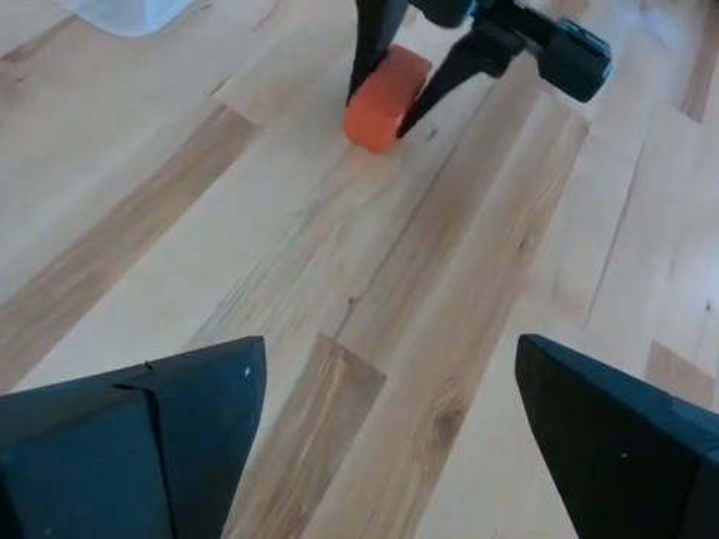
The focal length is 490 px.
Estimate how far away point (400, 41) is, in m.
0.348
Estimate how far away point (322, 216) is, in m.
0.269
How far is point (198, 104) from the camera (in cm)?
27.8
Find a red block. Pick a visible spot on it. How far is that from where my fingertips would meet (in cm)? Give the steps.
Where the fingertips would meet: at (394, 359), depth ≈ 11.0 cm
Red block: at (378, 110), depth ≈ 27.9 cm
Forward = object depth - fingertip depth = 27.9 - 11.0 = 16.9 cm
Right of the fingertips ≈ 0.7 cm
Down from the fingertips ≈ -11.4 cm
Straight-line distance = sqrt(forward^2 + right^2 + down^2) = sqrt(16.9^2 + 0.7^2 + (-11.4)^2) = 20.4 cm
